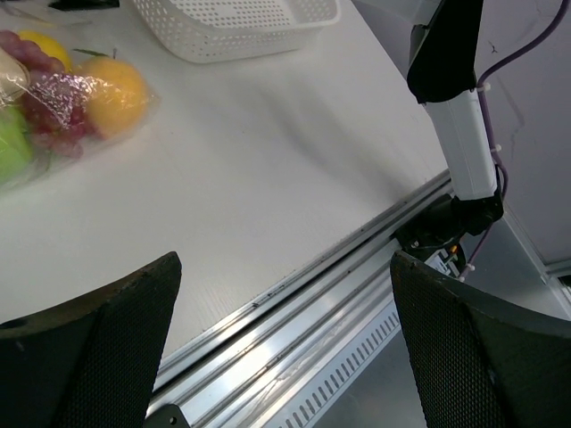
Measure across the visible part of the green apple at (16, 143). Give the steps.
Real size ≈ 5.9 cm
Edge pixels: (16, 109), (16, 173)
Size in pixels = 173 − 109 = 64 px
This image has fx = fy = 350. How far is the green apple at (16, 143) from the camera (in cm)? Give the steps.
Depth = focal length × real size ÷ size in pixels = 350 × 5.9 ÷ 64 = 32.3 cm
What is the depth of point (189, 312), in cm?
37.8
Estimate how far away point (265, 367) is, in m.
0.396
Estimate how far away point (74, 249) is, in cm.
34.4
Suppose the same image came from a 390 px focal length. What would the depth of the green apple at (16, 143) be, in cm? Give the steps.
Depth = focal length × real size ÷ size in pixels = 390 × 5.9 ÷ 64 = 36.0 cm
